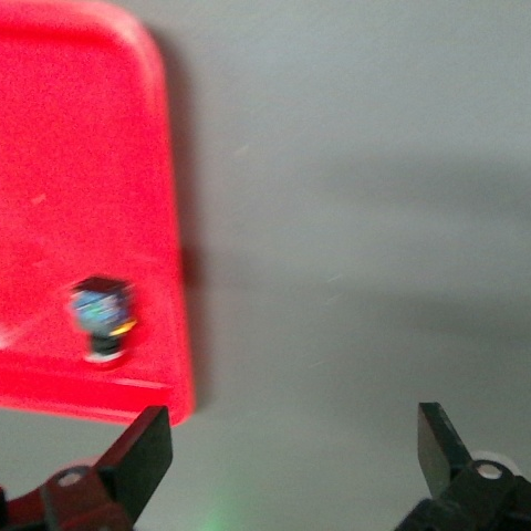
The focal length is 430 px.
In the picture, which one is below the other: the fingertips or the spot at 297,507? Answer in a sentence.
In the picture, the spot at 297,507 is below the fingertips.
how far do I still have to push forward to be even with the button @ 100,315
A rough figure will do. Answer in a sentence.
Ignoring sideways offset, the button @ 100,315 is ahead of the fingertips along the gripper's pointing direction by 17cm.
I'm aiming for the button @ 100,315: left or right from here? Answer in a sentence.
With the gripper as reference, the button @ 100,315 sits to the left.
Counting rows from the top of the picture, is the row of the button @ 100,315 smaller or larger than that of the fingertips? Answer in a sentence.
The row number is smaller for the button @ 100,315.
